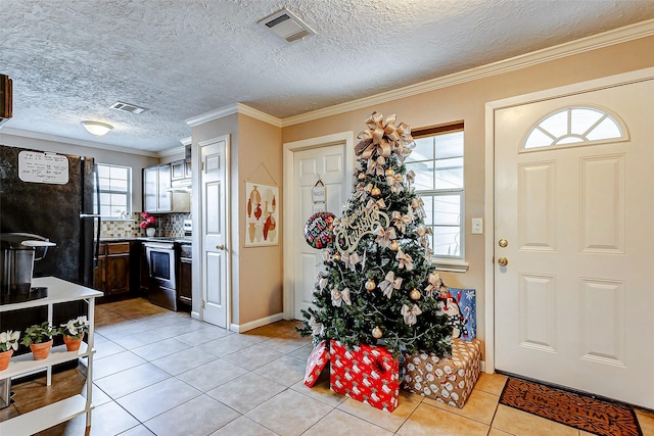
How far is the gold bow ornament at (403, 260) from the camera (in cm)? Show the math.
Edge pixels: (401, 249), (406, 270)
True size ≈ 14.1 cm
Size in the image = √((406 - 401)² + (270 - 249)²) = 22 px
Focal length ≈ 320 px
Distance = focal length · true size / size in the image = 320 · 14.1 / 22 = 205.1 cm
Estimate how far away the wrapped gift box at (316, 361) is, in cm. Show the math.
Edge pixels: (326, 344), (304, 384)
True size ≈ 32.7 cm
Size in the image = √((326 - 304)² + (384 - 344)²) = 46 px
Distance = focal length · true size / size in the image = 320 · 32.7 / 46 = 227.5 cm
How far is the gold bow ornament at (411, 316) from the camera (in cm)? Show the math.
Edge pixels: (411, 305), (411, 325)
True size ≈ 13.2 cm
Size in the image = 325 - 305 = 20 px
Distance = focal length · true size / size in the image = 320 · 13.2 / 20 = 211.2 cm
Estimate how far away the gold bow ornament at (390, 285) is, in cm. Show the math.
Edge pixels: (399, 277), (384, 296)
True size ≈ 15.8 cm
Size in the image = √((399 - 384)² + (296 - 277)²) = 24 px
Distance = focal length · true size / size in the image = 320 · 15.8 / 24 = 210.7 cm
